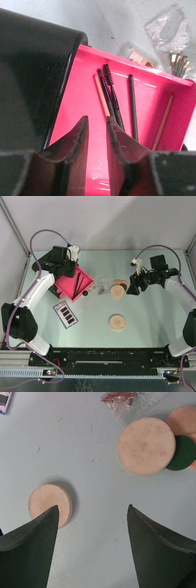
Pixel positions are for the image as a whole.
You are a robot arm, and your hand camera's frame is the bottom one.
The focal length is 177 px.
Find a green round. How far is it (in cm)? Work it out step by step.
Pixel: (183, 453)
Edge pixels: (179, 470), (188, 437)
Size in pixels = sqrt((188 - 179)^2 + (470 - 437)^2) = 34 px
Real size: about 4.9 cm
Depth = focal length * real size / size in pixels = 177 * 4.9 / 34 = 25.5 cm
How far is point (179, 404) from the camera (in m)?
0.273
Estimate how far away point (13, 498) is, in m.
0.366
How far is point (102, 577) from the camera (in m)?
0.308
